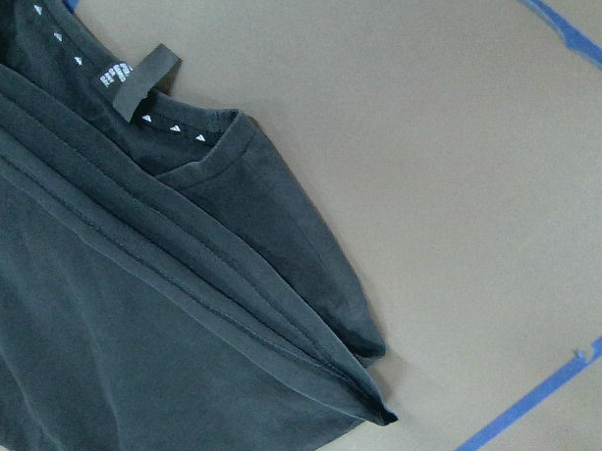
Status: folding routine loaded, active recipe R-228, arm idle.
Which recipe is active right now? R-228
Is the gap between the camera and the surface at (533, 374) smaller than 13 cm? Reply YES or NO. NO
in the picture how much farther away the surface at (3, 343) is than the surface at (456, 384) about 8.0 cm
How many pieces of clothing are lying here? There is one piece of clothing.
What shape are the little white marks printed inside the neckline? Small triangles
Tell me the distance from the camera to the collar at pixel (197, 140). about 29.6 cm
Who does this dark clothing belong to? The photo doesn't show who owns it, so I can't tell.
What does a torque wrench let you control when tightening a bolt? How much torque is applied
